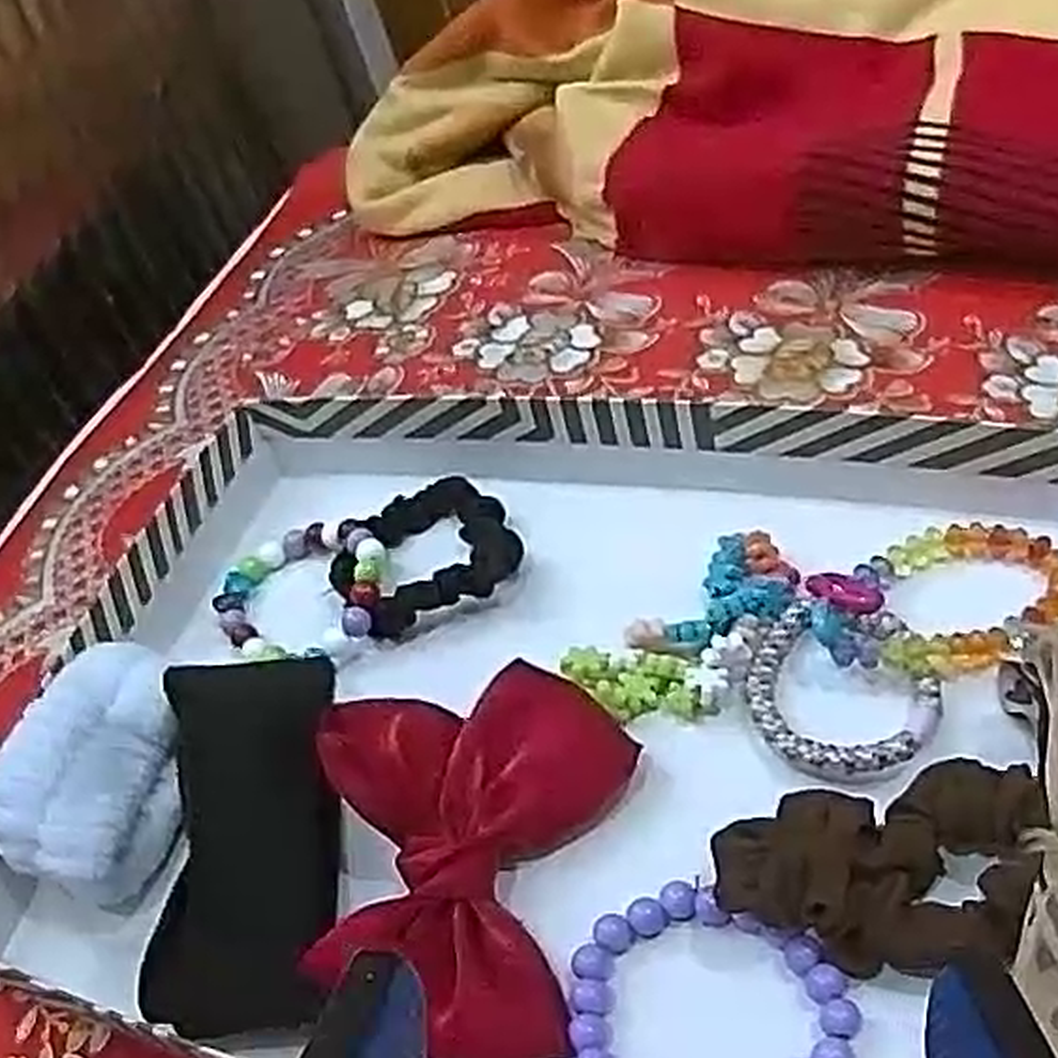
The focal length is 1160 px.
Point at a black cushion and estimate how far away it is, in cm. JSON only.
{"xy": [245, 839], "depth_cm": 28.8}
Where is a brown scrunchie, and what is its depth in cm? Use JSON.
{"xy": [874, 867], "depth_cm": 26.4}
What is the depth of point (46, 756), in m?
0.303
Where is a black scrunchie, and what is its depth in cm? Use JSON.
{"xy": [433, 557], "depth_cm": 38.7}
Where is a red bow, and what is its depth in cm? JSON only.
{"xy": [489, 857], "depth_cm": 29.2}
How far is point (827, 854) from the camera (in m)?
0.265
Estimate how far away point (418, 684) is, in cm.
35.3
